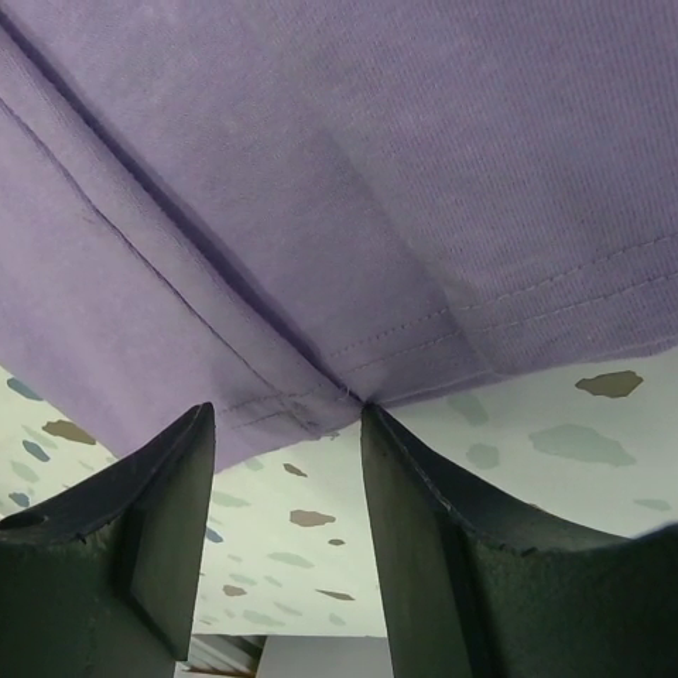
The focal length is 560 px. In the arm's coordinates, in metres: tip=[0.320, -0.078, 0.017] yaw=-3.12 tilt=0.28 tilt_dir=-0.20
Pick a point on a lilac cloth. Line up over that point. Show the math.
Lilac cloth: at (287, 212)
Where the gripper would land: (290, 401)
Offset right in the image ≈ -0.002 m
Offset up in the image ≈ 0.056 m
Image right, in the arm's axes = (cos(yaw), sin(yaw)) = (cos(-3.12), sin(-3.12)) = (-1.000, -0.022)
Image up, in the arm's axes = (-sin(yaw), cos(yaw)) = (0.022, -1.000)
Move = offset right × image right + offset up × image up = -0.002 × (-1.000, -0.022) + 0.056 × (0.022, -1.000) = (0.003, -0.056) m
Target = tip + move = (0.320, -0.078) + (0.003, -0.056) = (0.323, -0.134) m
Distance to move = √(0.003² + (-0.056)²) = 0.056 m
Lined up to begin with (within 0.02 m)? 0.056 ≥ 0.02, so no
